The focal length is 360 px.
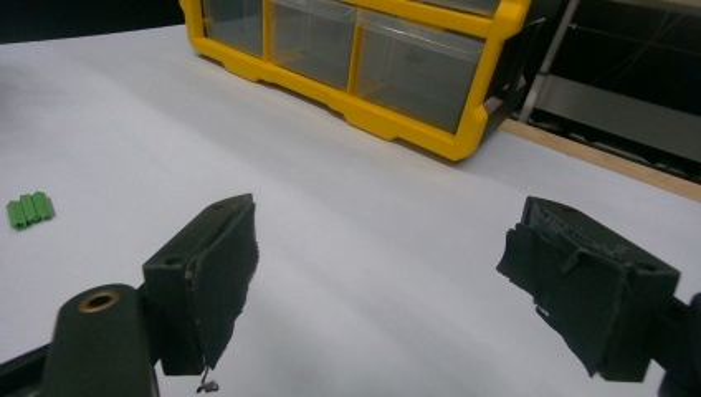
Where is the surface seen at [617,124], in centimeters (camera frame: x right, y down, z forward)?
(109.4, -29.9, 145.8)

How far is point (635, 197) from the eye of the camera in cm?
31.5

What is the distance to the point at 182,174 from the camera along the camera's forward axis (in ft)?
0.892

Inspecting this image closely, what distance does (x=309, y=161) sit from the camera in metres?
0.306

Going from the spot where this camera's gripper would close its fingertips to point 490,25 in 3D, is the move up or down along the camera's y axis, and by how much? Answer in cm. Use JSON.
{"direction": "up", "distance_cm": 12.9}

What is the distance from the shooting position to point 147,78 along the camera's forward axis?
1.325ft

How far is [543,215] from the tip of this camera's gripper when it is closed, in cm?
4.6

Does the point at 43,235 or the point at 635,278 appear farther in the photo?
the point at 43,235

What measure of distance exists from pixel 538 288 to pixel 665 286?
27 mm

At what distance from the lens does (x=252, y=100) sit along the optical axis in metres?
0.388

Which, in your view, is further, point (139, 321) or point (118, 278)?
point (118, 278)

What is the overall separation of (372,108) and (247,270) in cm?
28.1

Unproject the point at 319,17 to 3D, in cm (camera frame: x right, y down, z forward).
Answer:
(-2.9, -17.5, 34.6)

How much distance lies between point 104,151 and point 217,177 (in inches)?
3.86

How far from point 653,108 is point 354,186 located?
163.6 cm

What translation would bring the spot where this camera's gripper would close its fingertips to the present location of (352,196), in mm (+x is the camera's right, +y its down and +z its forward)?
(-7, -8, 162)

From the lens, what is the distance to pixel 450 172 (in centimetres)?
31.5

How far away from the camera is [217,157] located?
0.965 ft

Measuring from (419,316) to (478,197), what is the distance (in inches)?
5.24

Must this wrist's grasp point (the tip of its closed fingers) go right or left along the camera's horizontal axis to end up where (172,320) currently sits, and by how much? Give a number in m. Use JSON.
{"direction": "left", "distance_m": 0.041}

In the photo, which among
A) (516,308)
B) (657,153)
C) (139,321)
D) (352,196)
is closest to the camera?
(139,321)

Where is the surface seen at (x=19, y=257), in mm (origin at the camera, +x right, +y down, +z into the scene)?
(-184, 33, 199)

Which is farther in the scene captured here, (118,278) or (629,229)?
(629,229)

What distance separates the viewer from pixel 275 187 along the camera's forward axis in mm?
272

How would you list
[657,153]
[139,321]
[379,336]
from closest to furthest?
[139,321], [379,336], [657,153]

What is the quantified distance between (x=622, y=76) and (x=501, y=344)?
5.322 ft

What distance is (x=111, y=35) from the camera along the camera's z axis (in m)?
0.507
